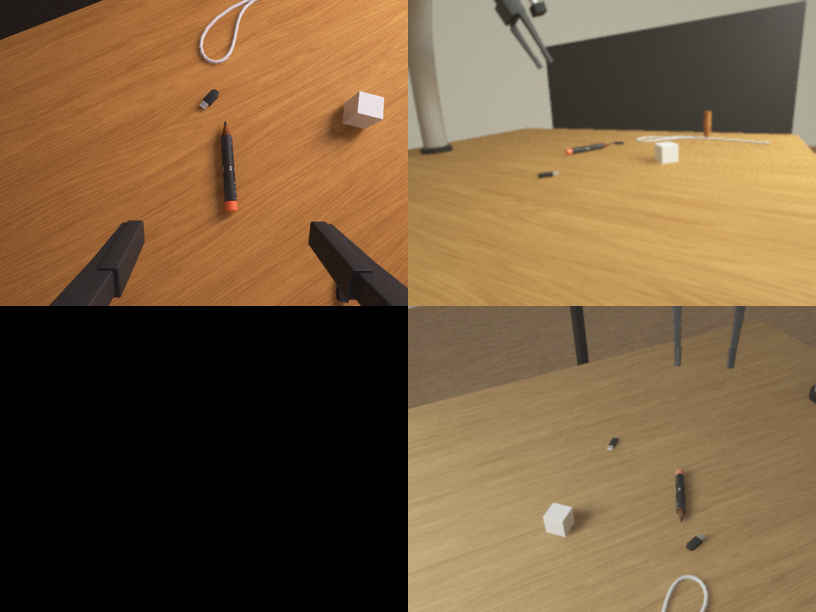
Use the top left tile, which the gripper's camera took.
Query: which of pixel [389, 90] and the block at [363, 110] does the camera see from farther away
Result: pixel [389, 90]
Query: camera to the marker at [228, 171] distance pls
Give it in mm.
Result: approx. 355 mm
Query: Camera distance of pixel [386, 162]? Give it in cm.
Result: approx. 38.7 cm
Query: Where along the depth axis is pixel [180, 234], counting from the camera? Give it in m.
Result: approx. 0.344 m
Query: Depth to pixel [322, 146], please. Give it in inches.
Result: approx. 15.4 in
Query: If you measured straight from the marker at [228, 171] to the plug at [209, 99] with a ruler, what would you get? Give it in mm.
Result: approx. 129 mm
